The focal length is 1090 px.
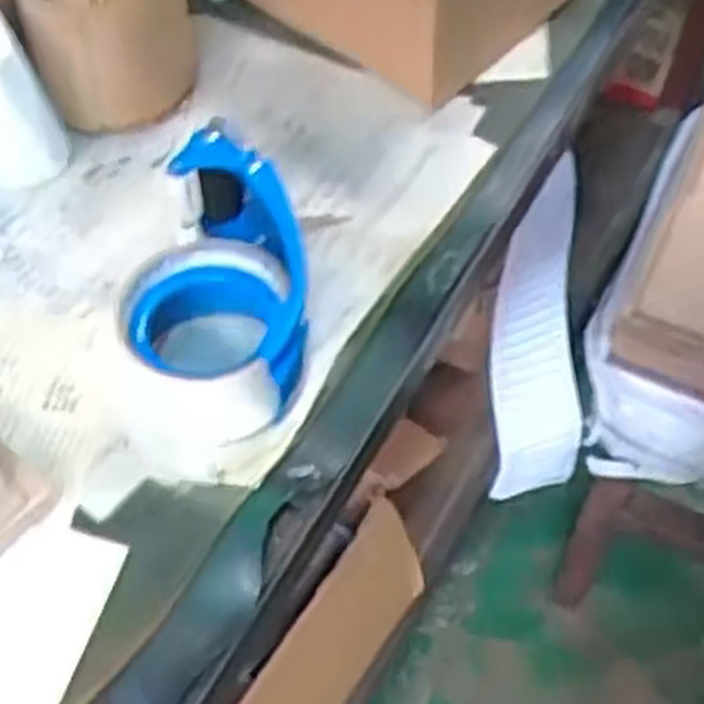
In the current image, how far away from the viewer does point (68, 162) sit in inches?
24.16

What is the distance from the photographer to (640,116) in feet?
3.741

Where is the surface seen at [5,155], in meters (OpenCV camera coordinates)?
(-0.195, -0.111, 0.606)

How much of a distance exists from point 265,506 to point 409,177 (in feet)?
0.758

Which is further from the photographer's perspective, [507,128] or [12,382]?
[507,128]

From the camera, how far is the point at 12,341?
550mm

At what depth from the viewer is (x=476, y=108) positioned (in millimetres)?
642

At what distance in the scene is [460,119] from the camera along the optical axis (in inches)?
25.21

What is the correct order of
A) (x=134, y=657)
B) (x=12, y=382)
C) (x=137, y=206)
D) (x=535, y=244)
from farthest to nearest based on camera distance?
1. (x=535, y=244)
2. (x=137, y=206)
3. (x=12, y=382)
4. (x=134, y=657)

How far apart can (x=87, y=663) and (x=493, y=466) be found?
613 millimetres

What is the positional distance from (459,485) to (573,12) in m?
0.411

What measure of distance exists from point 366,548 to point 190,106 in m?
0.310

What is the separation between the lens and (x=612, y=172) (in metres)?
1.130

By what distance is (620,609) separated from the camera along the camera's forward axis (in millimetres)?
1261

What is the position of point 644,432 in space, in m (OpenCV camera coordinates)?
(0.238, 0.066, 0.901)

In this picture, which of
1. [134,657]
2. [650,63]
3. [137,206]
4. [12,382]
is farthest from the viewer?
[650,63]

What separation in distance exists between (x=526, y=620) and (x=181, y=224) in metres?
0.825

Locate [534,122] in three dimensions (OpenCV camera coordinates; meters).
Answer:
(0.105, -0.133, 0.642)

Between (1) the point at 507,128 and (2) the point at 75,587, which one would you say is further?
(1) the point at 507,128

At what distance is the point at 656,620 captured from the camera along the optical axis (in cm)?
126.6

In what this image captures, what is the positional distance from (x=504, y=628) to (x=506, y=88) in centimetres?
76.5

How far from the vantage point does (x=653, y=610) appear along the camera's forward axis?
126.4 centimetres

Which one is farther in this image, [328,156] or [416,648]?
[416,648]
